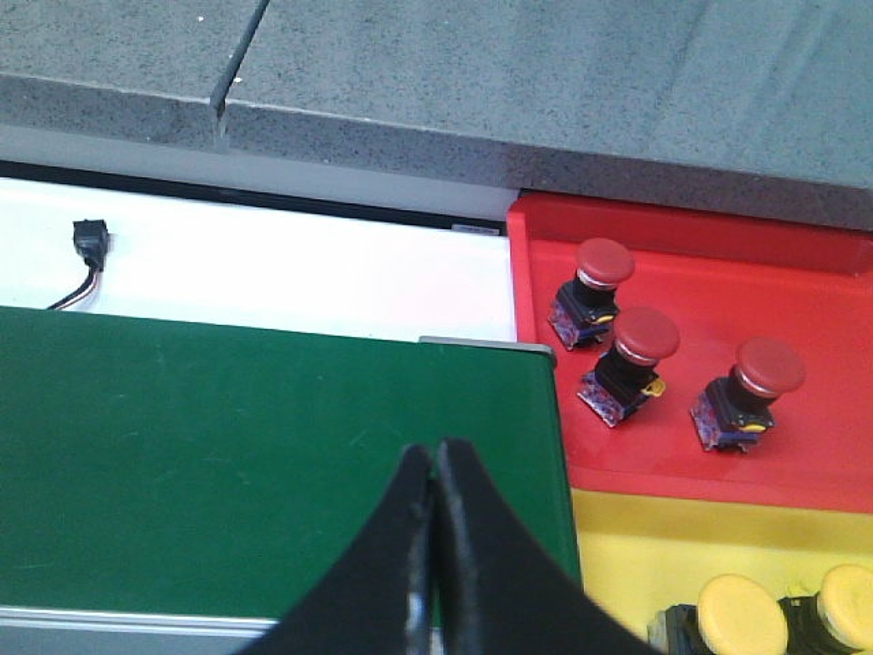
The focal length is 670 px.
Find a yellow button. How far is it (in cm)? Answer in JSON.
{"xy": [741, 620], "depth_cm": 28.2}
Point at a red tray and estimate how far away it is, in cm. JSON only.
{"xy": [734, 279], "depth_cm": 53.8}
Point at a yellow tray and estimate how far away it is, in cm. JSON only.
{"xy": [649, 551], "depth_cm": 37.8}
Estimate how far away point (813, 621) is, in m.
0.31
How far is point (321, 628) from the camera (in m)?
0.06
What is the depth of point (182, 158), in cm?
50.4
